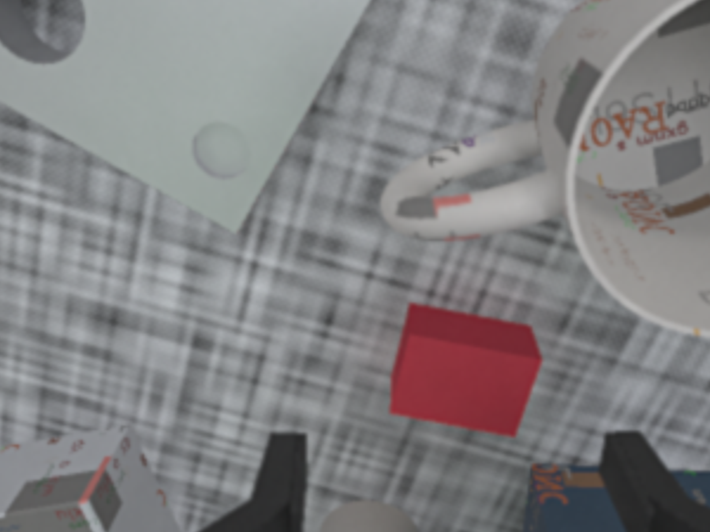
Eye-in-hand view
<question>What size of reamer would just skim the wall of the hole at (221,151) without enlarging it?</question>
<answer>1.7 centimetres</answer>
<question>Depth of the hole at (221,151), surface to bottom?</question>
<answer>0.4 centimetres</answer>
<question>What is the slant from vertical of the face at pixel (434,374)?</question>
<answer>90 degrees</answer>
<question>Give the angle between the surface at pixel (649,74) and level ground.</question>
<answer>0 degrees</answer>
